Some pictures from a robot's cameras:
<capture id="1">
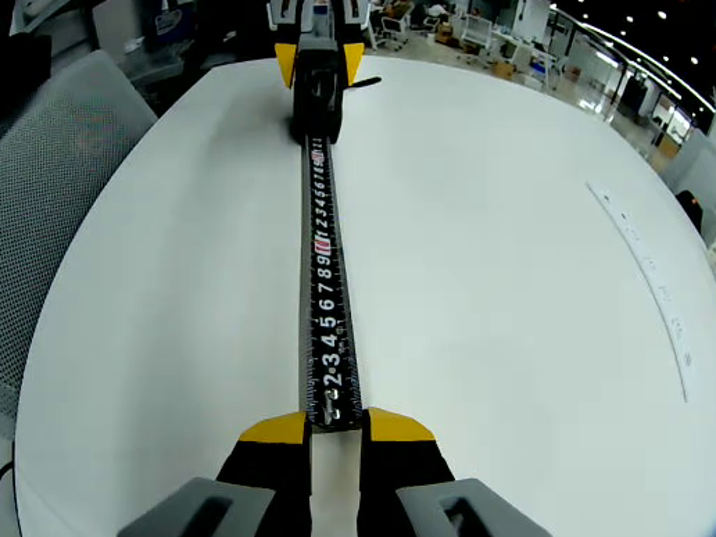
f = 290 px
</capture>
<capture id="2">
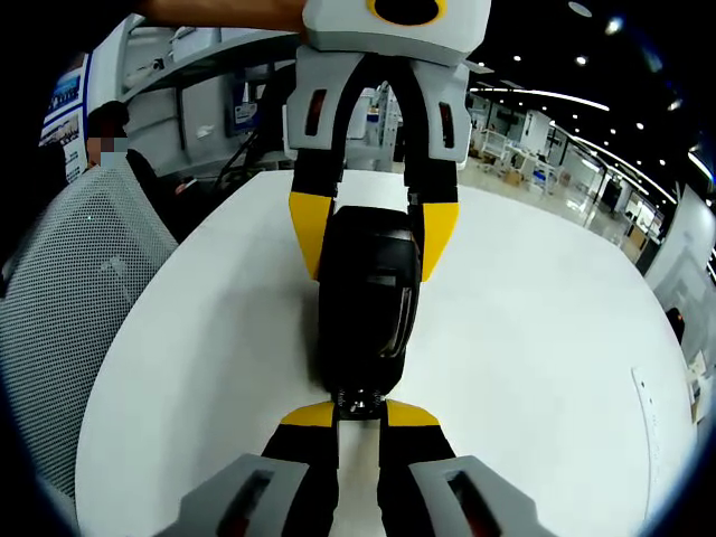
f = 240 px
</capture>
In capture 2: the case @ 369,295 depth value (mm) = 98
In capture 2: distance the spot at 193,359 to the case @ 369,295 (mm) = 139
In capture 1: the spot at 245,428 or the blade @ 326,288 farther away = blade @ 326,288
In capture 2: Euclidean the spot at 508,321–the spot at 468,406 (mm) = 94
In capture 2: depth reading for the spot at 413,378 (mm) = 143
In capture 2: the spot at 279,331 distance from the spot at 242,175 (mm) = 1028
